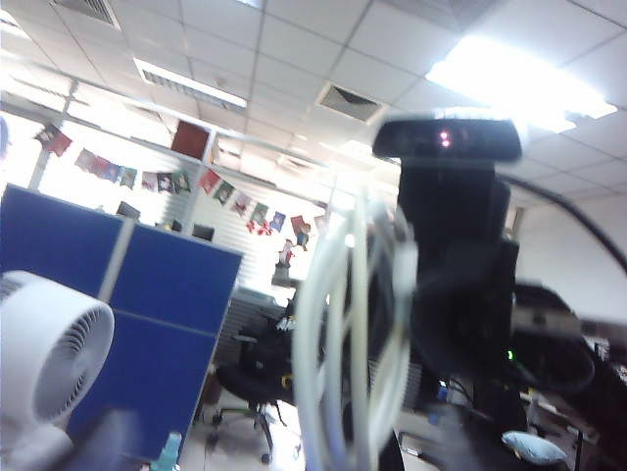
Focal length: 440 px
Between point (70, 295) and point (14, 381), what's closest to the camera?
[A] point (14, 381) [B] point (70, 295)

[A] point (14, 381)

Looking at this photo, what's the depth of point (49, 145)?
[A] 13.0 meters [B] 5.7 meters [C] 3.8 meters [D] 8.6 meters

[C] 3.8 meters

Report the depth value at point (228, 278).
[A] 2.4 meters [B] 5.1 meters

[A] 2.4 meters

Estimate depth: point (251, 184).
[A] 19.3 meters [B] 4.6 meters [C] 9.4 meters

[B] 4.6 meters

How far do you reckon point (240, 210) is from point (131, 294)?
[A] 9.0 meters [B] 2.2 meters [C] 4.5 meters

[B] 2.2 meters

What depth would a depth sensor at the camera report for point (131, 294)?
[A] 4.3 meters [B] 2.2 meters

[B] 2.2 meters

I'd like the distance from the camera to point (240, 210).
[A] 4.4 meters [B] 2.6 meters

[A] 4.4 meters

